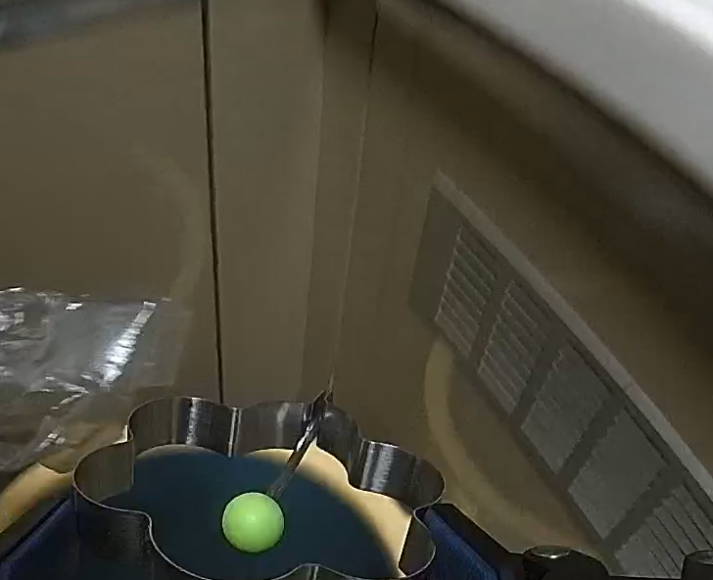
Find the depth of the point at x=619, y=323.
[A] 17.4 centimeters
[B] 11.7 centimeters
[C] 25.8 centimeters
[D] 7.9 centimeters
C
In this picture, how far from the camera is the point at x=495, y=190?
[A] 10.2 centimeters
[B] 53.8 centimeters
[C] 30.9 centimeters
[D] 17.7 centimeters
C
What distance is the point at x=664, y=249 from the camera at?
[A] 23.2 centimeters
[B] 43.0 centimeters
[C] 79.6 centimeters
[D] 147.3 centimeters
A
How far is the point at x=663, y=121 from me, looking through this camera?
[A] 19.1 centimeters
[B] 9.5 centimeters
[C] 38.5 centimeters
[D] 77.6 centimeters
A
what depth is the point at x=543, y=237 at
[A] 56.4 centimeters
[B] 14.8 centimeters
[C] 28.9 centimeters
C
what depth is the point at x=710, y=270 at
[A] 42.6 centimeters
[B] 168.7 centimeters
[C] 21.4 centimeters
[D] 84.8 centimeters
C
